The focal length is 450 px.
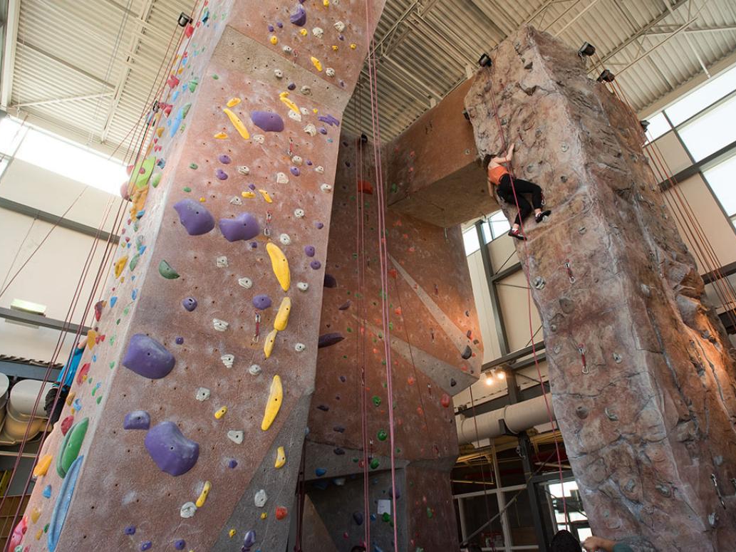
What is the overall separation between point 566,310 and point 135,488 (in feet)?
8.28

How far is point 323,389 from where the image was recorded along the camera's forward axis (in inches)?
143

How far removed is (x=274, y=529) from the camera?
2035mm

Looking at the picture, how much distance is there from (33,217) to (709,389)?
9.18 metres

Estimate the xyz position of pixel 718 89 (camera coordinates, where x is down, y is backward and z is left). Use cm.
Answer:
(-299, -711, -562)

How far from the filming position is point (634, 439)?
2370 mm

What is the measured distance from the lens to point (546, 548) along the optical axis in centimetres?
654

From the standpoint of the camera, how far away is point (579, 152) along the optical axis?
10.3 ft

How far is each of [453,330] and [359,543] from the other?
2.23 m

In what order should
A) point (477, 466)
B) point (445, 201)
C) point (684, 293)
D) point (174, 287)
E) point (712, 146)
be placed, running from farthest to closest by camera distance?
1. point (477, 466)
2. point (712, 146)
3. point (445, 201)
4. point (684, 293)
5. point (174, 287)

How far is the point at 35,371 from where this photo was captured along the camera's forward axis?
625 centimetres

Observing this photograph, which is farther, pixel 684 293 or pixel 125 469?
pixel 684 293

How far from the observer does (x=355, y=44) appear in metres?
3.64

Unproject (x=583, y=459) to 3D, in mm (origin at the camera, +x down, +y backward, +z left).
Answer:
(1059, -2576, -1246)

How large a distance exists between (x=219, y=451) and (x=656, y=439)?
215 cm

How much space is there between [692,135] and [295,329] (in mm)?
7706

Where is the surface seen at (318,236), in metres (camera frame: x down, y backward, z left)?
(-0.24, -2.77, 0.30)

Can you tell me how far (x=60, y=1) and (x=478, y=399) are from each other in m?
9.47

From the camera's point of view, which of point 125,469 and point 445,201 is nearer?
point 125,469

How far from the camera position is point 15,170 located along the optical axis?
778cm

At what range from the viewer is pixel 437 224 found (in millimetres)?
5480

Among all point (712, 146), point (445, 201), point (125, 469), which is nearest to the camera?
point (125, 469)
